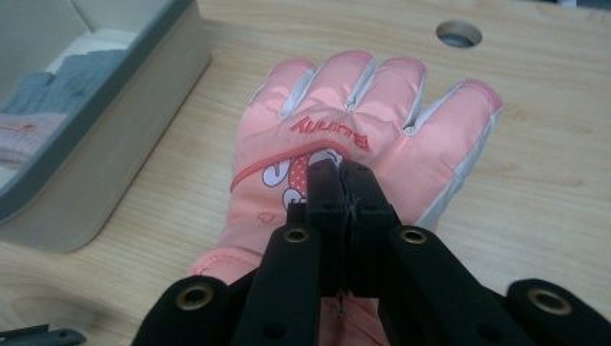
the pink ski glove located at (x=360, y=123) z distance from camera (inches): 6
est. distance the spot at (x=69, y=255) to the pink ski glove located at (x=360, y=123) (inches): 10
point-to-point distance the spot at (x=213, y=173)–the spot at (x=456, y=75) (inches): 10
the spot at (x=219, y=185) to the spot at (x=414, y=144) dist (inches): 7
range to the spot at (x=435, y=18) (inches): 14
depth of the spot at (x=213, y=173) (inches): 11
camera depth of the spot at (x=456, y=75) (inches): 13
